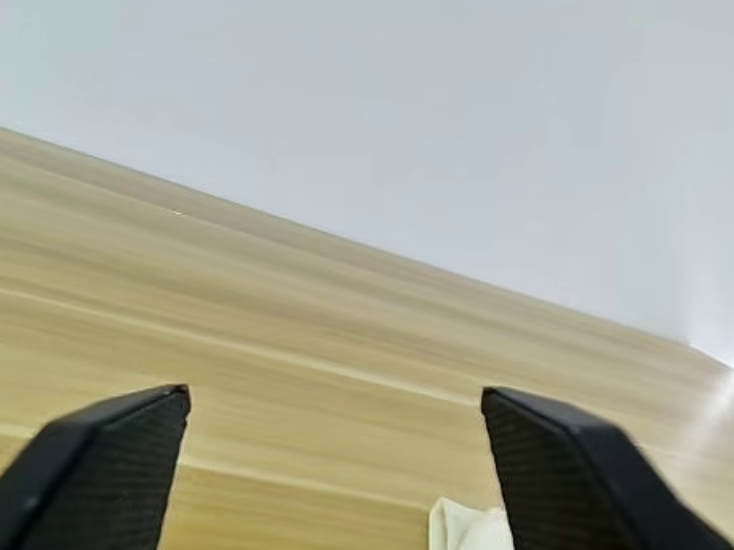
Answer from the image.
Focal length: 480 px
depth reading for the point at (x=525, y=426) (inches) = 3.1
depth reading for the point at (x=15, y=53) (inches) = 18.6
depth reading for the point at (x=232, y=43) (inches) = 19.8
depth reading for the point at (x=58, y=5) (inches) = 18.3
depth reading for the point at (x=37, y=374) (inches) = 8.2
